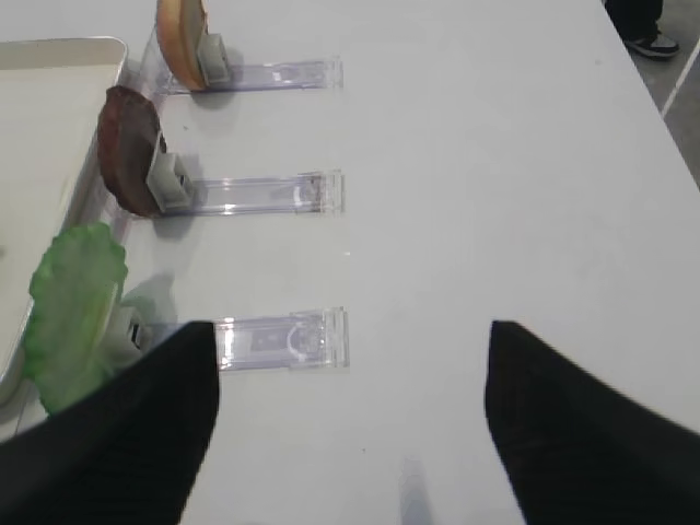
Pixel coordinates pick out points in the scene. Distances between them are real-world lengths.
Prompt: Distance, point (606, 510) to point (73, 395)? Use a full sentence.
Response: The distance separating point (606, 510) and point (73, 395) is roughly 27.6 cm.

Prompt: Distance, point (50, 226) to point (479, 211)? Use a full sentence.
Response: The distance separating point (50, 226) and point (479, 211) is roughly 32.7 cm.

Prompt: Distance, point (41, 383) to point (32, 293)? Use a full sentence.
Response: The distance separating point (41, 383) and point (32, 293) is roughly 4.2 cm.

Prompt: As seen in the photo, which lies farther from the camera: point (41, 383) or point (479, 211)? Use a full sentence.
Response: In terms of distance to the camera, between point (41, 383) and point (479, 211) the larger belongs to point (479, 211).

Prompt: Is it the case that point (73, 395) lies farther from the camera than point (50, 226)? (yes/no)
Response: No.

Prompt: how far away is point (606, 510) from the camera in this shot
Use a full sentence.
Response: The camera sees point (606, 510) at a depth of 7.0 cm.

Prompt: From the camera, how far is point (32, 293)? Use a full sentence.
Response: The camera is separated from point (32, 293) by 25.4 cm.

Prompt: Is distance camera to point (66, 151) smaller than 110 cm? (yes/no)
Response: Yes.

